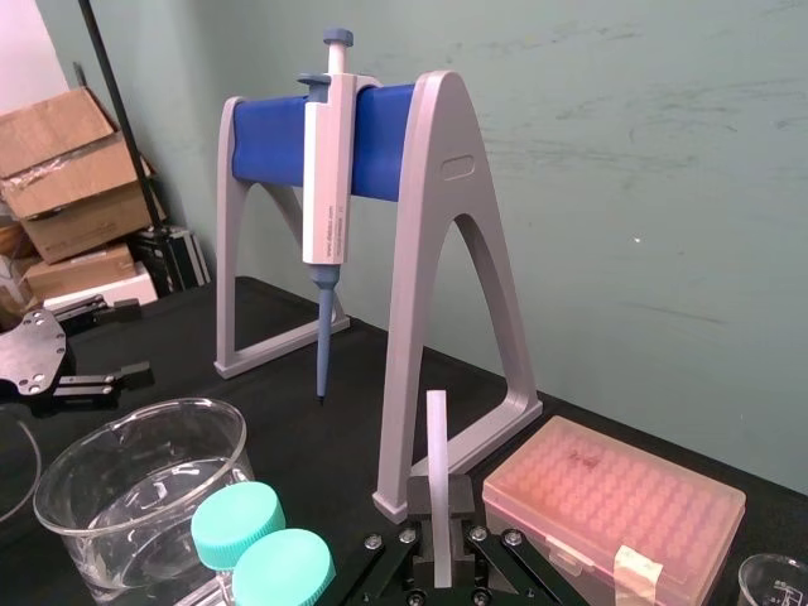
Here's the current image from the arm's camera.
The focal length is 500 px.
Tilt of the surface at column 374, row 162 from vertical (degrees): 15
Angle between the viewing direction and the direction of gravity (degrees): 66
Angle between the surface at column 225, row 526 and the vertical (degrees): 86
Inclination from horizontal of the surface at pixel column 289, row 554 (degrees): 3
